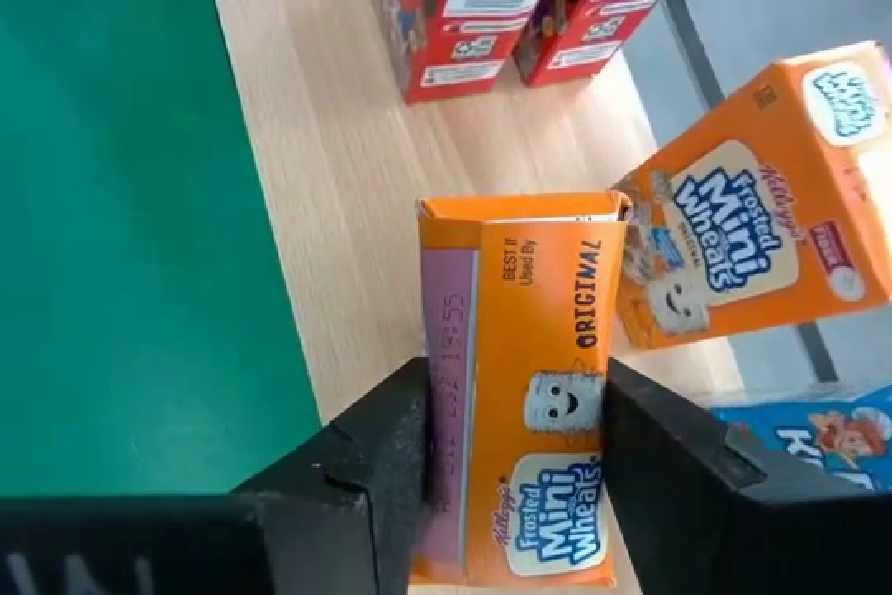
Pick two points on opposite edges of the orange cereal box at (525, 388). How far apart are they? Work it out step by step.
Physical size ≈ 2.9 cm
Opposite edges: (431, 388), (602, 389)
Apparent size = √((602 − 431)² + (389 − 388)²) = 171 px
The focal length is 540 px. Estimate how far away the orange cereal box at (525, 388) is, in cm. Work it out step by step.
Depth = focal length × physical size / apparent size = 540 × 2.9 / 171 = 9.2 cm
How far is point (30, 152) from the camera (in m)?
0.332
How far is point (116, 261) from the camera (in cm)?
33.2
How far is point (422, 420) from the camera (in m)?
0.087
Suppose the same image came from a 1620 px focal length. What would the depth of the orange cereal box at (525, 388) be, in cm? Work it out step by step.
Depth = focal length × physical size / apparent size = 1620 × 2.9 / 171 = 27.5 cm
